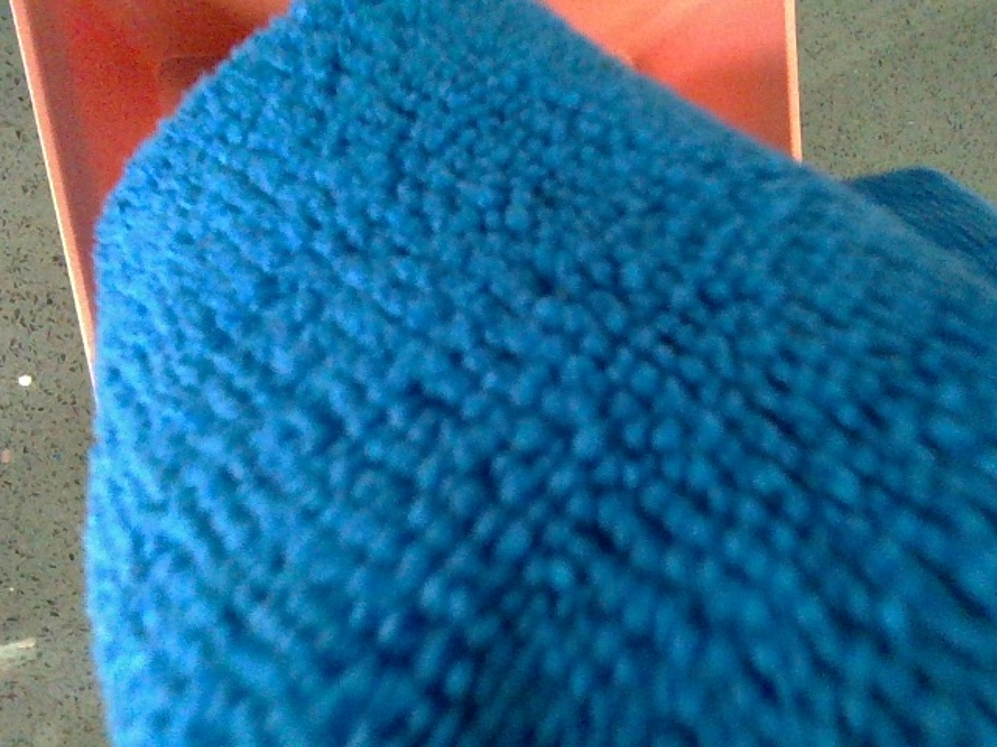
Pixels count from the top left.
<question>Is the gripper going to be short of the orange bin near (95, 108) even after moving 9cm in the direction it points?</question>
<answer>Yes</answer>
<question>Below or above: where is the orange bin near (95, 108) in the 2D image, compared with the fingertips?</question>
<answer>The orange bin near (95, 108) appears above the fingertips in the 2D image.</answer>
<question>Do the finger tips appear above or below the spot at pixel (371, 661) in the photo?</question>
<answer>In the photo, the finger tips are above the spot at pixel (371, 661).</answer>
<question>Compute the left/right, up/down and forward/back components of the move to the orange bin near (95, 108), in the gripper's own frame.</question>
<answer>It's 13.6cm left, 4.7cm up and 13.5cm forward in the gripper's frame.</answer>
